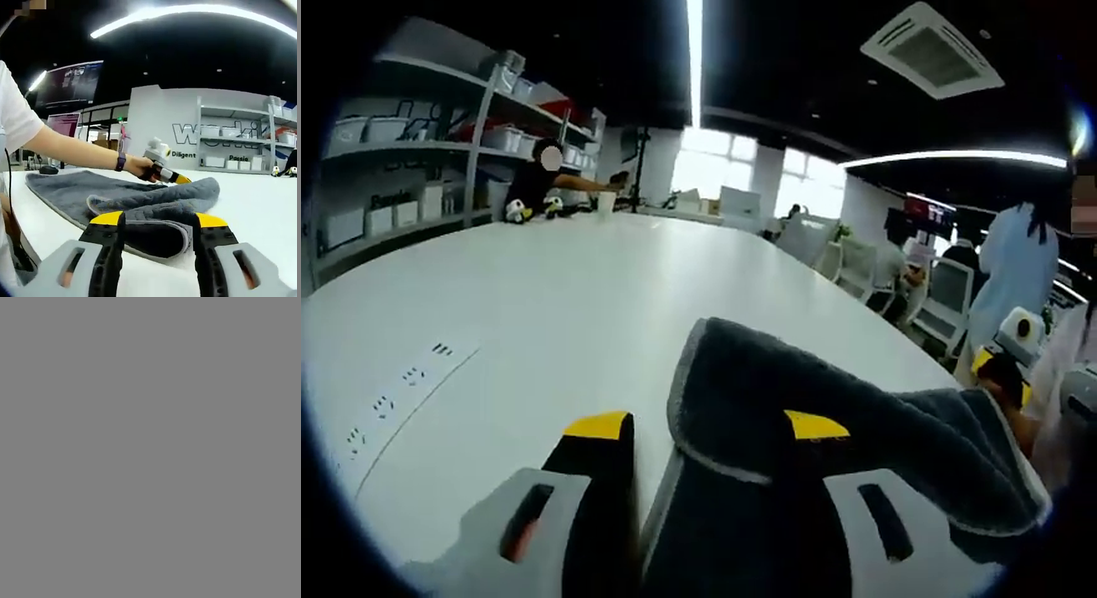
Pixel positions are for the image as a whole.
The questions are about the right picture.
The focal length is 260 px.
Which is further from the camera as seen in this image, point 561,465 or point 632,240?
point 632,240

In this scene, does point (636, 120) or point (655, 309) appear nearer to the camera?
point (655, 309)

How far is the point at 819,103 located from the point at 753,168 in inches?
92.95

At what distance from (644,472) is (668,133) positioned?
630.7 centimetres

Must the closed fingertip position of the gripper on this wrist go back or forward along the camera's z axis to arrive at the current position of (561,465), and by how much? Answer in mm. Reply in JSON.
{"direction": "back", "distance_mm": 56}

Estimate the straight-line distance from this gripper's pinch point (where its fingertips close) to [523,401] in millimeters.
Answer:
113

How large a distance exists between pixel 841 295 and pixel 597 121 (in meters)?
5.106

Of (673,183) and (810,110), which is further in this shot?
(673,183)

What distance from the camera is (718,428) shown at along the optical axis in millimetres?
124

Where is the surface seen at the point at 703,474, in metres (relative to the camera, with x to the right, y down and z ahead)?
(0.000, 0.087, 0.110)

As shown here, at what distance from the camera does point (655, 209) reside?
2869 mm

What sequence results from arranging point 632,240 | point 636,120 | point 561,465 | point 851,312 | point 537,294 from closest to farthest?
point 561,465 < point 537,294 < point 851,312 < point 632,240 < point 636,120

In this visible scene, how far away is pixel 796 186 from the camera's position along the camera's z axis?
540.5 centimetres

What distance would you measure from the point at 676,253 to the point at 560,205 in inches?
29.53

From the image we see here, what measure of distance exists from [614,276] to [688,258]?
0.234m

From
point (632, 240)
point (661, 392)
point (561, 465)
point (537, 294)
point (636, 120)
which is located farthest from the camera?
point (636, 120)

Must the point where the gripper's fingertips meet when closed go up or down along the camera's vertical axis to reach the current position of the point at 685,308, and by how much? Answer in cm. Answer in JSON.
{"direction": "up", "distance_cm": 3.9}

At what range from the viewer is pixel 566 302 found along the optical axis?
273 millimetres

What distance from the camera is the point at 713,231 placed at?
4.255 feet

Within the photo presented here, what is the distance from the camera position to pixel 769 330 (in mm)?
299

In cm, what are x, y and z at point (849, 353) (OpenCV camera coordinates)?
(17.2, 6.4, 27.3)

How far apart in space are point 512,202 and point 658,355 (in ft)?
3.189

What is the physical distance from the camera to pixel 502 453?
0.296ft

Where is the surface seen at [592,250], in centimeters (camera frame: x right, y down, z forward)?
(-23.3, -10.0, 51.5)

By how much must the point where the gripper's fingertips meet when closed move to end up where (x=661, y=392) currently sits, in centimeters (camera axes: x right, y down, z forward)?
(-2.7, 1.4, 5.0)

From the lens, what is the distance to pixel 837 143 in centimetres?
429.2

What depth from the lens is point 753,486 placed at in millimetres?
104
